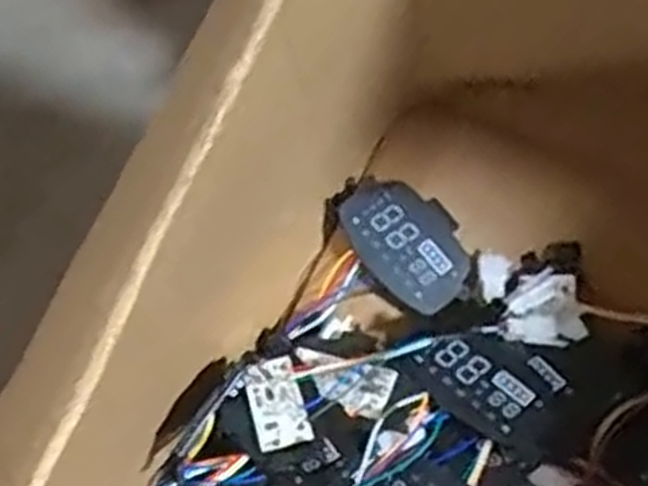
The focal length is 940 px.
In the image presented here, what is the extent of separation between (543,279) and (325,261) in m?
0.154

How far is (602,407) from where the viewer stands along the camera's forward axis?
27.20 inches

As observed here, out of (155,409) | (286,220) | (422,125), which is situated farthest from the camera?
(422,125)

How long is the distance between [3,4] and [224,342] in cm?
86.2

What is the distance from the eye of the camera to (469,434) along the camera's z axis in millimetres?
672

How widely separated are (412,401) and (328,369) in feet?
0.205

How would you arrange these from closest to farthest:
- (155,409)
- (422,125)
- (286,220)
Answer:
1. (155,409)
2. (286,220)
3. (422,125)

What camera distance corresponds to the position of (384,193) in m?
0.738

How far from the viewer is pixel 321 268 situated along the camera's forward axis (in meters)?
0.759

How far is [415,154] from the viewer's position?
77.8cm

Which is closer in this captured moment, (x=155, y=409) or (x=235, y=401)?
(x=155, y=409)

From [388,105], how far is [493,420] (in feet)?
0.791

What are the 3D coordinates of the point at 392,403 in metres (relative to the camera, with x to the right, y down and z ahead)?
(0.045, 0.110, 0.669)

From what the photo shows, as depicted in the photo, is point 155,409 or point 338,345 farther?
point 338,345

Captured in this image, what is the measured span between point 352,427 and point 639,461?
18.2 cm

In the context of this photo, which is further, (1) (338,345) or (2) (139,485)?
(1) (338,345)

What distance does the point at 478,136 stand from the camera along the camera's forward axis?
30.73 inches

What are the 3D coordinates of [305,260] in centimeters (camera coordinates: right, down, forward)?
(-1.6, 1.4, 75.2)

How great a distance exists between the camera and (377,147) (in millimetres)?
772

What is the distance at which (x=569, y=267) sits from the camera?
73.7 cm

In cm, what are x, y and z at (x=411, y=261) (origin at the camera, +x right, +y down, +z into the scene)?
(6.1, 1.5, 73.2)

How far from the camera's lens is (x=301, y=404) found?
0.679 metres

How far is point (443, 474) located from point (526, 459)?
0.175 feet
